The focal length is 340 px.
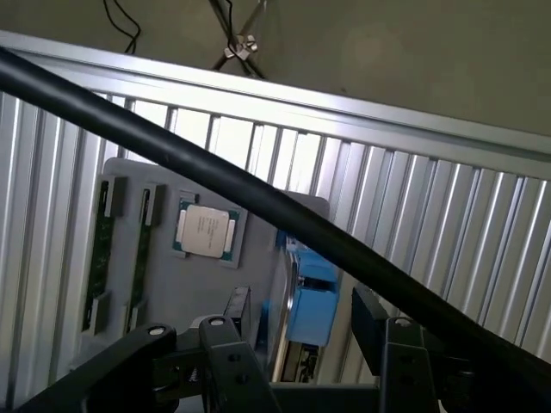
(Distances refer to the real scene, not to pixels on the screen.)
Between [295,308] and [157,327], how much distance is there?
0.06 meters

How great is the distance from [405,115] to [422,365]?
0.26 meters

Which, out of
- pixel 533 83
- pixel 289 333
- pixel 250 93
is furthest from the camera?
pixel 533 83

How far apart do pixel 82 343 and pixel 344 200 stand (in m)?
0.28

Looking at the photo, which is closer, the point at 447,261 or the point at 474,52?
the point at 447,261

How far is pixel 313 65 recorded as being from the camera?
1118mm

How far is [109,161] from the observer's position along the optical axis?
0.976 feet

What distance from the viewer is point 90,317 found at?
0.29 m

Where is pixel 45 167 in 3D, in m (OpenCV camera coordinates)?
(-0.213, -0.040, 0.310)

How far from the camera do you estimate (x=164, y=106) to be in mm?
301

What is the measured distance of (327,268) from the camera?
5.52 inches

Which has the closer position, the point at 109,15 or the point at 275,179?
the point at 275,179

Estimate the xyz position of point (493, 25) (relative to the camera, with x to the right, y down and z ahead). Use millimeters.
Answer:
(717, -607, 1099)

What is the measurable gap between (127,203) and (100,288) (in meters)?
0.08

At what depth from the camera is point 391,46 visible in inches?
43.83

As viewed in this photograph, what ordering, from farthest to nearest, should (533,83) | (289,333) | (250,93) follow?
(533,83), (250,93), (289,333)

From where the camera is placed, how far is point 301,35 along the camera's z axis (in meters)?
1.11

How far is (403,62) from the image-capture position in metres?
1.11

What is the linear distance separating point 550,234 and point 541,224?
12 millimetres

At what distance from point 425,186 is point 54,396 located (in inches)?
11.91

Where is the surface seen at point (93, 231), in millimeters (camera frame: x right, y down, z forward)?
(-148, 18, 274)

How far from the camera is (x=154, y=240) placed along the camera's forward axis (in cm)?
30.5
